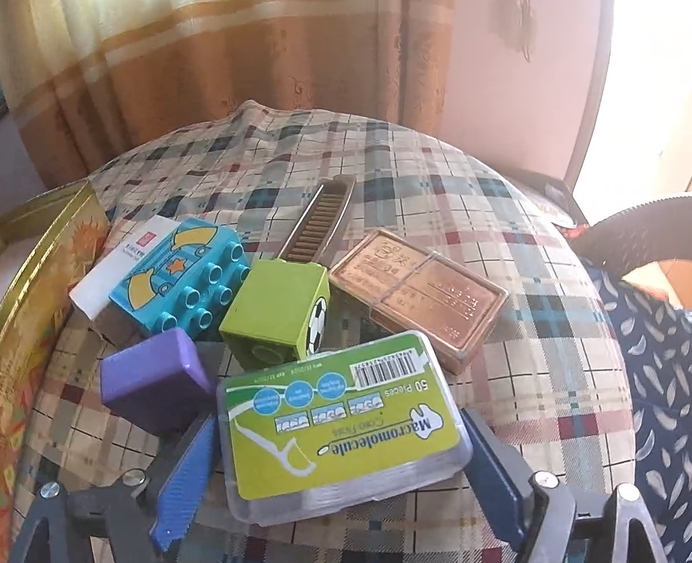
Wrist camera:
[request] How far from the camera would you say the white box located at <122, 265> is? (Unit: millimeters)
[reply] 147
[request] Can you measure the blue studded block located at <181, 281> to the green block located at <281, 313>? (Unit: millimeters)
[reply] 52
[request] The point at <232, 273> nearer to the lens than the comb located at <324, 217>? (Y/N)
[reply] Y
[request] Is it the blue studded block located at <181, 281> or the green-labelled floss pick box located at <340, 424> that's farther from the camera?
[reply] blue studded block
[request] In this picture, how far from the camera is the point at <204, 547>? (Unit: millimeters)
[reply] 79
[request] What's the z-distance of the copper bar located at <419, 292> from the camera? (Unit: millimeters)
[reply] 132
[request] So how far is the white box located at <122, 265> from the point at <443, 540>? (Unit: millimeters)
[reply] 193
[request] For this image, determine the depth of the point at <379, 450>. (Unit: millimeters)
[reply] 84
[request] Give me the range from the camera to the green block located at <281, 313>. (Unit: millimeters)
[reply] 114
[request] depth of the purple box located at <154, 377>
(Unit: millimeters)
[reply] 89
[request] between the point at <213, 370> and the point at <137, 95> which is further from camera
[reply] point at <137, 95>
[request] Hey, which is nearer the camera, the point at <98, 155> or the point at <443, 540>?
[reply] point at <443, 540>
